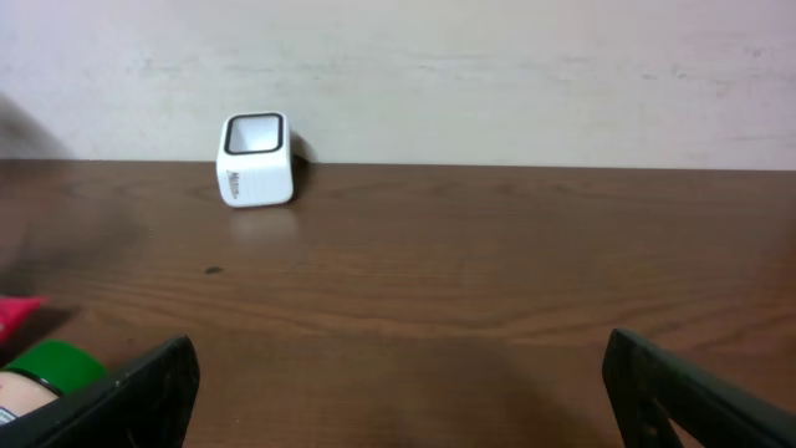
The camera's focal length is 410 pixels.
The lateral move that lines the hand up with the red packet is 29.9 centimeters left.
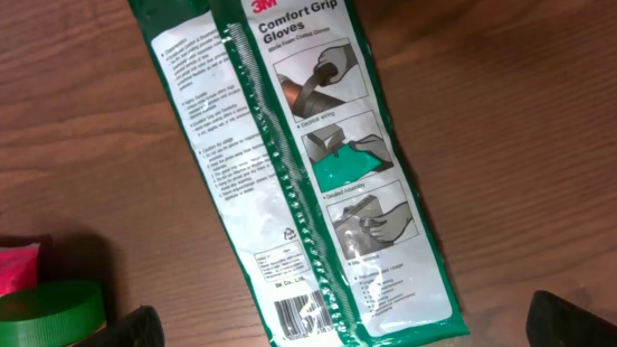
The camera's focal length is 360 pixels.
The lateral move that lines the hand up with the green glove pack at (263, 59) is 4.6 centimeters left.
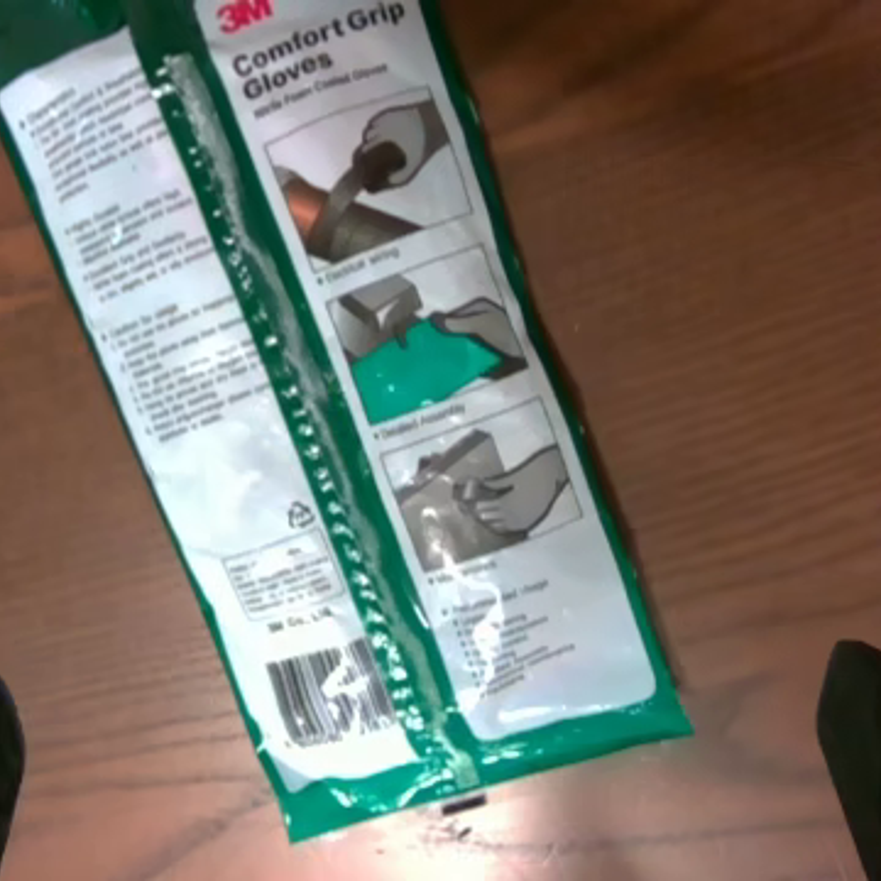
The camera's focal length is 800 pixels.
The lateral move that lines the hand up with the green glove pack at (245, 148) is 4.5 centimeters left.
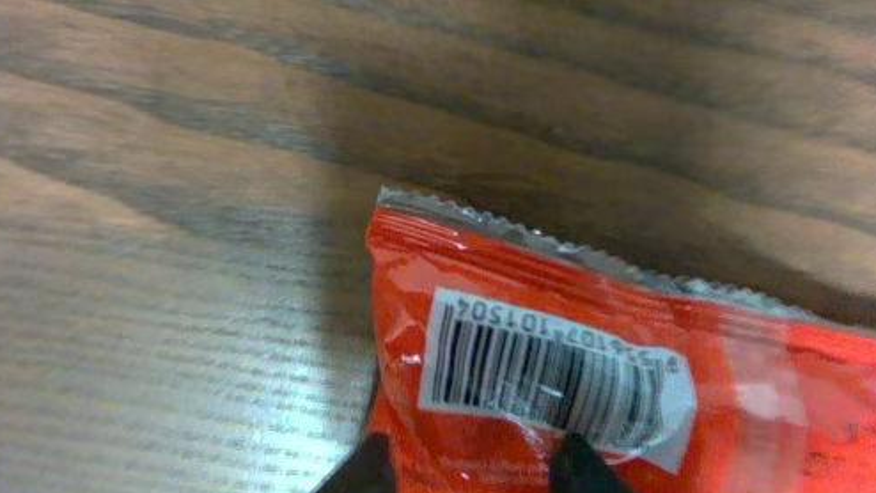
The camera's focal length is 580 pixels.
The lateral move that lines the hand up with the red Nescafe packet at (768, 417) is 5.5 centimeters right.
